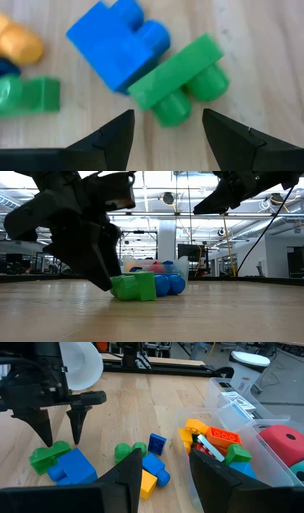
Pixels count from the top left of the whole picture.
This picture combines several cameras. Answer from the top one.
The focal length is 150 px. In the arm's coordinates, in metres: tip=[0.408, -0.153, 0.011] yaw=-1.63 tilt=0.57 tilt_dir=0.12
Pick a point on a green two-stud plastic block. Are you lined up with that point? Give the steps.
Green two-stud plastic block: at (183, 83)
Going straight down, the gripper lands at: (167, 113)
Gap right in the picture: about 0.011 m
Gap up in the picture: about 0.020 m
Picture right, in the arm's axes = (cos(yaw), sin(yaw)) = (cos(-1.63), sin(-1.63)) = (-0.059, -0.998)
Picture up, in the arm's axes = (-sin(yaw), cos(yaw)) = (0.998, -0.059)
Move = gap right * picture right + gap up * picture up = 0.011 * (-0.059, -0.998) + 0.020 * (0.998, -0.059) = (0.019, -0.012) m
Target = tip + move = (0.408, -0.153) + (0.019, -0.012) = (0.427, -0.165) m
Length of the move = sqrt(0.019^2 + (-0.012)^2) = 0.022 m
Lined up (within 0.02 m)? 0.022 >= 0.02, so no
